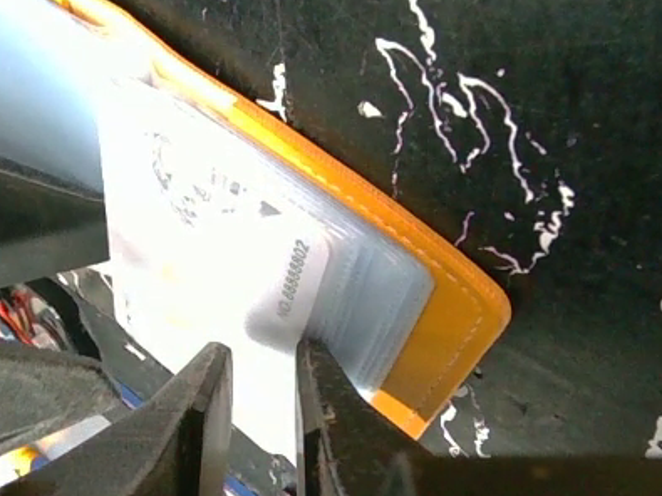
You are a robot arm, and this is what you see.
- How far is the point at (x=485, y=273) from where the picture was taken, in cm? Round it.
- 11 cm
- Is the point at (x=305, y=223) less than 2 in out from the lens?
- no
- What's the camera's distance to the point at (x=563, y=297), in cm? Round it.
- 10 cm
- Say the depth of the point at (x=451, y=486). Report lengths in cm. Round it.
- 4 cm
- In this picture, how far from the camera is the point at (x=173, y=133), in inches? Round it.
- 5 in
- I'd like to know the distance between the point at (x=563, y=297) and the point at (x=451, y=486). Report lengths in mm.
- 75 mm
